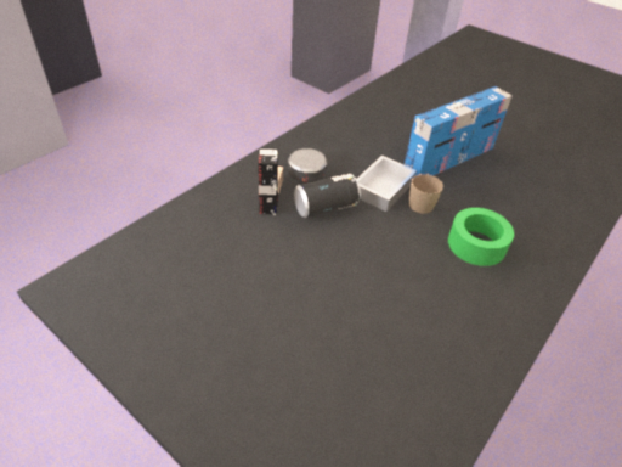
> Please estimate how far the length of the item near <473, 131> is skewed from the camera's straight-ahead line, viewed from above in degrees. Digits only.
52
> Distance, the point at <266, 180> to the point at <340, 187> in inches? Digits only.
5.9
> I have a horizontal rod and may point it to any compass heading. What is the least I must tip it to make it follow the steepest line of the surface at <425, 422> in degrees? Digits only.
0
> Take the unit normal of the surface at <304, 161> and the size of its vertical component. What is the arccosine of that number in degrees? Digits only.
0
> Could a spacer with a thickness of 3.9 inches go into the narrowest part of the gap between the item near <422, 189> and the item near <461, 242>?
No
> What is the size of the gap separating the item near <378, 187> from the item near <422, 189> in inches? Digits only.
0.7
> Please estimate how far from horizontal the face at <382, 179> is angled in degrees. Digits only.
1
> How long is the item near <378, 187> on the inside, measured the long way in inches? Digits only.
4.4
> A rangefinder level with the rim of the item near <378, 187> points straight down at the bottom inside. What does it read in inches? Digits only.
1.0
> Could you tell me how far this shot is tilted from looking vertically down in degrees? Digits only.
46
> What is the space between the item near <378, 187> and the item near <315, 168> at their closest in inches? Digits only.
3.1
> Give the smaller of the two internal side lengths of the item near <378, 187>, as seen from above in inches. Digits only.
2.9
